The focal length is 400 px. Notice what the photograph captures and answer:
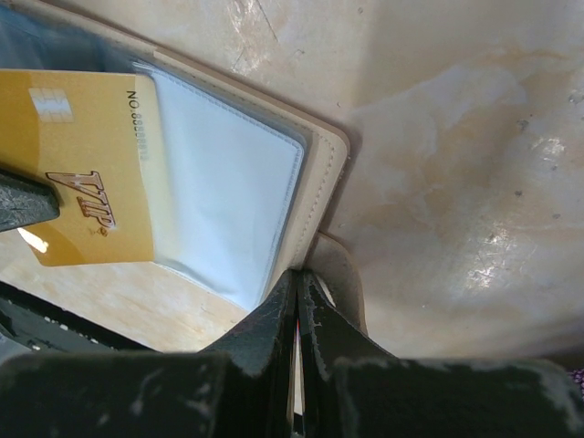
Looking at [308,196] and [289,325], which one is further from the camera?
[308,196]

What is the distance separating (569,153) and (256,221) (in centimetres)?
8.8

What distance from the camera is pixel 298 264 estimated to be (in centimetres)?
13.7

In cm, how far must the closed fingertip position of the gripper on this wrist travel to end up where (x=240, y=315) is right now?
6.0

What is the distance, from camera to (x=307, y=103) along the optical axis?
10.0 centimetres

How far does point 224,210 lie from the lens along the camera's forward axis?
0.440 feet

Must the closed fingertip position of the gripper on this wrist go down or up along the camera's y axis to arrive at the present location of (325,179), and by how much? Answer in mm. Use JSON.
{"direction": "up", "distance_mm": 33}

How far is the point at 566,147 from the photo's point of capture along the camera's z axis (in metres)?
0.080

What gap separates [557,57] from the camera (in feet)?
0.231

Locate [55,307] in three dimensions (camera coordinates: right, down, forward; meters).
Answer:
(-0.204, 0.077, 0.345)

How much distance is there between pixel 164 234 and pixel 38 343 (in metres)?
0.353

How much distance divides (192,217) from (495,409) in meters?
0.127

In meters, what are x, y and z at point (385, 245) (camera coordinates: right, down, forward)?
(0.029, 0.008, 0.122)

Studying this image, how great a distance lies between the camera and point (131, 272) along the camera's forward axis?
0.708ft

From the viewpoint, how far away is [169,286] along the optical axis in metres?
0.208

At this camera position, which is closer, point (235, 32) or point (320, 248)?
point (235, 32)

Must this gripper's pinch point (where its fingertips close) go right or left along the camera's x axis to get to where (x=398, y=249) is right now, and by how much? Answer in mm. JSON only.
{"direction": "right", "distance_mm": 30}

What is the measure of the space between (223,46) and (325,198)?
48 millimetres

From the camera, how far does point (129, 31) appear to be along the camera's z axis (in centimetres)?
10.8

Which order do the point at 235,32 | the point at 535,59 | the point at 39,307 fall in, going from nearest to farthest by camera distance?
1. the point at 535,59
2. the point at 235,32
3. the point at 39,307

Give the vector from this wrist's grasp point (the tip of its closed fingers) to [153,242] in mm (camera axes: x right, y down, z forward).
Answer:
(-58, -12, 11)

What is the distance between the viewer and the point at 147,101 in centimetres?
11.4

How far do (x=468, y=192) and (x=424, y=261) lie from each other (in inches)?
1.18

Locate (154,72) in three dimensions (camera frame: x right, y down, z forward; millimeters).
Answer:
(-37, -40, 109)

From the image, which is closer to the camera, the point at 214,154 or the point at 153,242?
the point at 214,154

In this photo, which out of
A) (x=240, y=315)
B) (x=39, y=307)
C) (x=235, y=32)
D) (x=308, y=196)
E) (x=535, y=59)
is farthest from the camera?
(x=39, y=307)

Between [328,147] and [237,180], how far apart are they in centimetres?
3.3
